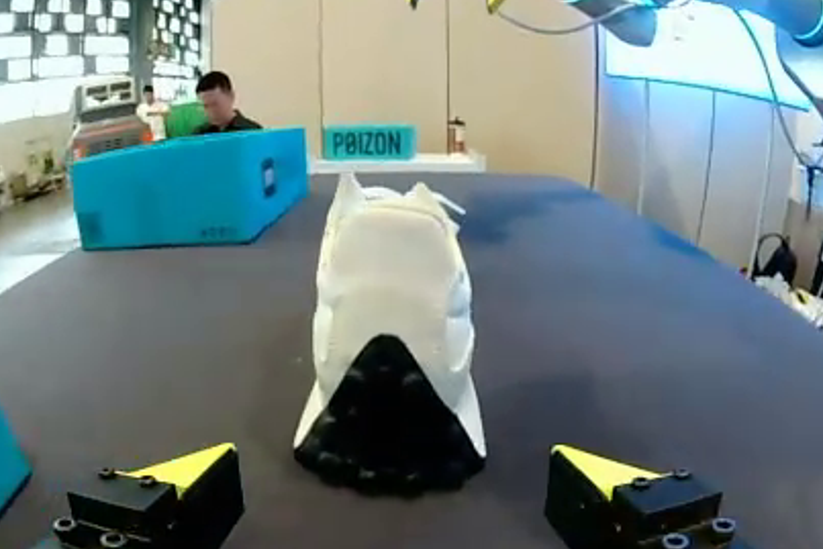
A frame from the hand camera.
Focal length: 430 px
1. In a mirror-image copy of this photo, is the shoe to the right or left of the shoebox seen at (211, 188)?
left
2. If an object at the centre and the shoebox were listed from right to left, would the shoebox be listed before or after the centre object?
after
3. Suppose a radar at the camera lens pinged once. Would the echo off the shoebox arrive before the echo off the shoe?
no
4. Suppose a radar at the camera lens pinged once. Would the echo off the shoe arrive after the echo off the shoebox?
no
